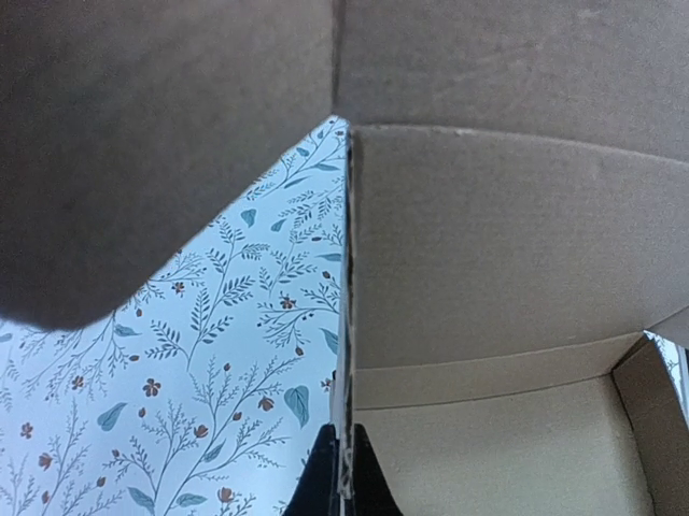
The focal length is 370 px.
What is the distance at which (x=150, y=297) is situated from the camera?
32.9cm

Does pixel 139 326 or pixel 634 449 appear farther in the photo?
pixel 139 326

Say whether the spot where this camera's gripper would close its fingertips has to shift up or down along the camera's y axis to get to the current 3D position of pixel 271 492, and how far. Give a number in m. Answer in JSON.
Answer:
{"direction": "down", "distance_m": 0.113}

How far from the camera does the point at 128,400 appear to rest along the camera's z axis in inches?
9.98

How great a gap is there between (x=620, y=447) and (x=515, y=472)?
101 millimetres

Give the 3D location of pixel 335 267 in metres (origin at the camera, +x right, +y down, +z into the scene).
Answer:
(-0.006, 0.015, 0.357)

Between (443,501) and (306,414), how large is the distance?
119 millimetres

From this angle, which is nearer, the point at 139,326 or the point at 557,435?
the point at 557,435

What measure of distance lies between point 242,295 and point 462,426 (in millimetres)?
221

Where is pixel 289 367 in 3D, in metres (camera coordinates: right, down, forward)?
(-0.042, 0.092, 0.282)

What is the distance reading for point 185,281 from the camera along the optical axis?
344 millimetres

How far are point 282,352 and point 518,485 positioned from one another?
0.698ft

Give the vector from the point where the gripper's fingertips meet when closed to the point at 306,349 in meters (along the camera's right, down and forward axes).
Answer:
(-0.029, 0.028, 0.201)

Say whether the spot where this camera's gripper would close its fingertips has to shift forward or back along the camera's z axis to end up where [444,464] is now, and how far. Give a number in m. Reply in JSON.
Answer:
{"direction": "forward", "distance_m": 0.129}

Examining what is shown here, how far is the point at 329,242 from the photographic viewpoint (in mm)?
380

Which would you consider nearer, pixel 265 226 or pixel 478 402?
pixel 478 402

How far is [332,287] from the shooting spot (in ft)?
1.113

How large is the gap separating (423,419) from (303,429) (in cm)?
8.8

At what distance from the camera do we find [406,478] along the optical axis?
21.6 centimetres

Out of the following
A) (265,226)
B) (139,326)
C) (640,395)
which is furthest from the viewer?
(265,226)

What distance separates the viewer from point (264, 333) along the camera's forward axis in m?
0.304

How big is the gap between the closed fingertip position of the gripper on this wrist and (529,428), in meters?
0.216

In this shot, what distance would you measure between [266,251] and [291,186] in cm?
11.2

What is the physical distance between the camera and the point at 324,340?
11.81 inches

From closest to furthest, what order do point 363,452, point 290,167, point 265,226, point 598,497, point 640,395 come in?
point 363,452 < point 598,497 < point 640,395 < point 265,226 < point 290,167

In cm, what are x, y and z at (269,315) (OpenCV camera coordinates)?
(-6.3, 5.6, 31.7)

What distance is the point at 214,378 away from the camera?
0.895 feet
